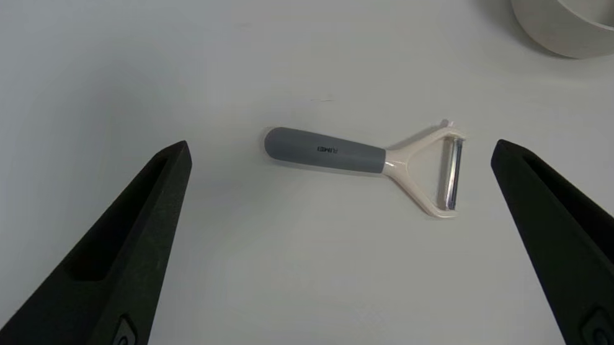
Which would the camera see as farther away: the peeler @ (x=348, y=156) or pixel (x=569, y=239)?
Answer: the peeler @ (x=348, y=156)
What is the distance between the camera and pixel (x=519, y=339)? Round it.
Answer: 27cm
